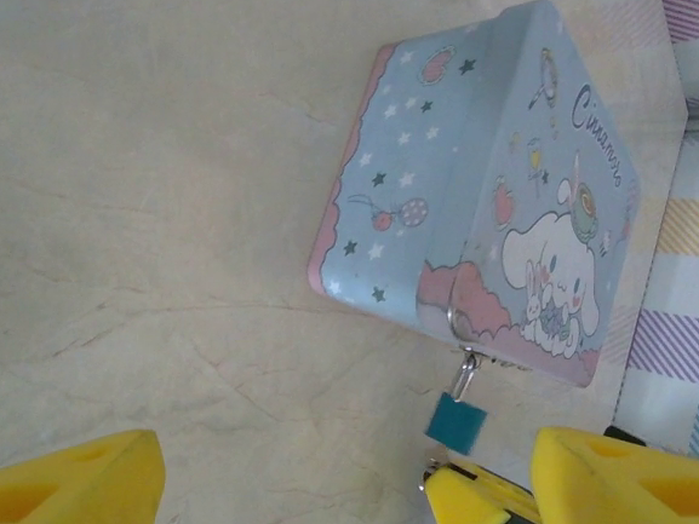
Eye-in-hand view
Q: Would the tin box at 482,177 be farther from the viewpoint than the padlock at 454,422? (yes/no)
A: No.
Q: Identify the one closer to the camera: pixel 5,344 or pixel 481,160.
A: pixel 5,344
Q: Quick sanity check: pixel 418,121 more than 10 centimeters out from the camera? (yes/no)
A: Yes.
